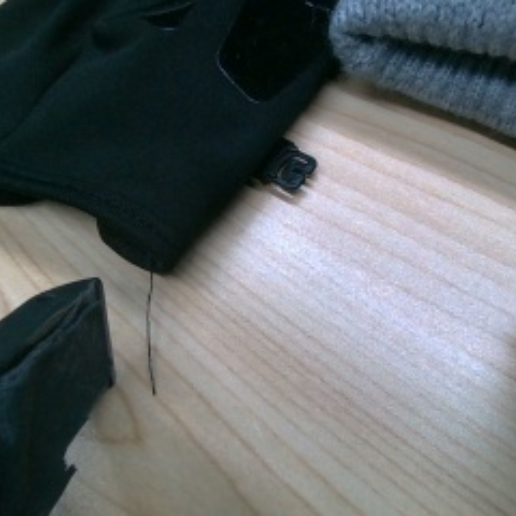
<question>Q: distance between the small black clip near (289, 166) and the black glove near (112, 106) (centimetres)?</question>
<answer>It's about 4.4cm.</answer>
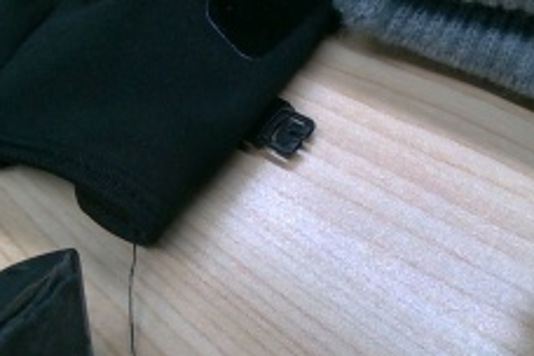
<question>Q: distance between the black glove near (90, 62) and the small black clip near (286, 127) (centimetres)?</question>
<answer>It's about 4.5cm.</answer>
